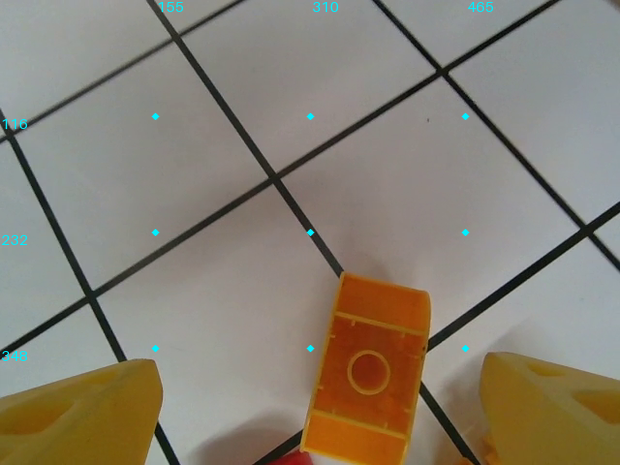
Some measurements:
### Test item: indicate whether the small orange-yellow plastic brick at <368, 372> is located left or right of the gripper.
right

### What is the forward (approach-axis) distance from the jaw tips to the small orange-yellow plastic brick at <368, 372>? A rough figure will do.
about 2 centimetres

